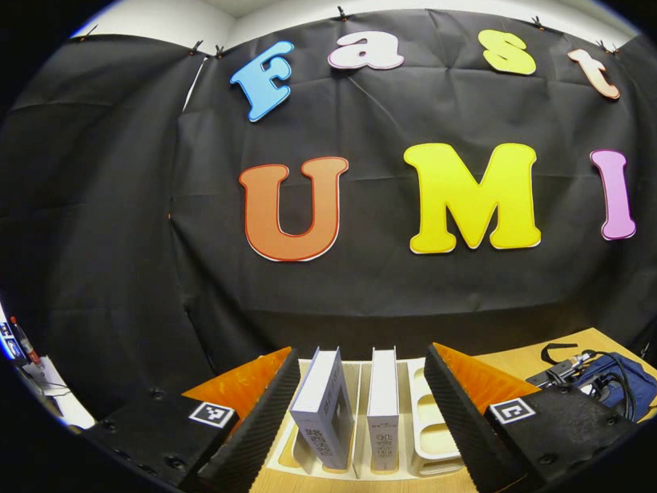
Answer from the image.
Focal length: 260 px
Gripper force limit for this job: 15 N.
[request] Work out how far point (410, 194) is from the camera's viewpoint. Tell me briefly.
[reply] 55.6 cm, roughly.
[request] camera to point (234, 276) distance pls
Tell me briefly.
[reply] It's 70.5 cm away.
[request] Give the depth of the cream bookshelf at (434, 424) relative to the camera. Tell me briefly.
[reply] Looks like 22.2 cm.
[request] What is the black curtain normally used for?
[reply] Covering or blocking off a background.
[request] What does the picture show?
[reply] A gripper with two orange-and-black fingers faces two white book-like boxes in a cream holder, with colorful letters on a black curtain behind.
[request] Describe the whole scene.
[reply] A wide-angle view looks past two gripper fingers with square markers toward a light wooden table. Two white book-like boxes stand in a cream holder, and cables and a dark blue item lie to the right. Large colorful letters hang on a black curtain behind the table.
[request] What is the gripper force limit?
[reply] The gripper force limit is 15 N.
